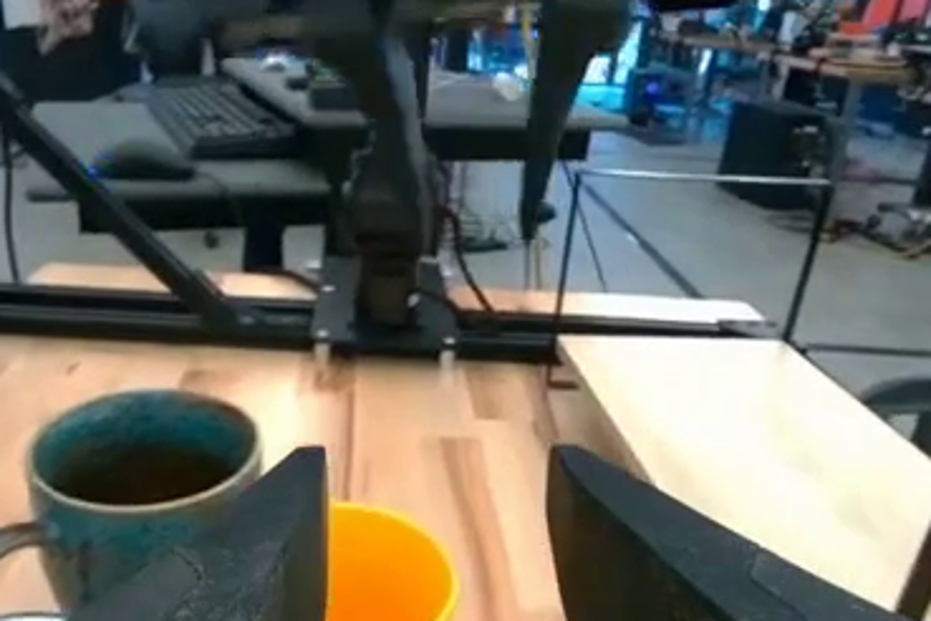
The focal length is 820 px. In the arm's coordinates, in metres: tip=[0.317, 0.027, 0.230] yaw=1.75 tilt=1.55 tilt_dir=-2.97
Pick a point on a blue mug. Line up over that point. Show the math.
Blue mug: pixel (142, 458)
Where the gripper would land: below the picture
Gap right in the picture ≈ -0.111 m
Gap up in the picture ≈ 0.257 m
Picture right, in the arm's axes = (cos(yaw), sin(yaw)) = (cos(1.75), sin(1.75)) = (-0.178, 0.984)
Picture up, in the arm's axes = (-sin(yaw), cos(yaw)) = (-0.984, -0.178)
Move = gap right × picture right + gap up × picture up = -0.111 × (-0.178, 0.984) + 0.257 × (-0.984, -0.178) = (-0.233, -0.155) m
Goal = tip + move = (0.317, 0.027) + (-0.233, -0.155) = (0.084, -0.128) m
Length of the move = √((-0.233)² + (-0.155)²) = 0.280 m
Already lined up (within 0.02 m)? 0.280 ≥ 0.02, so no
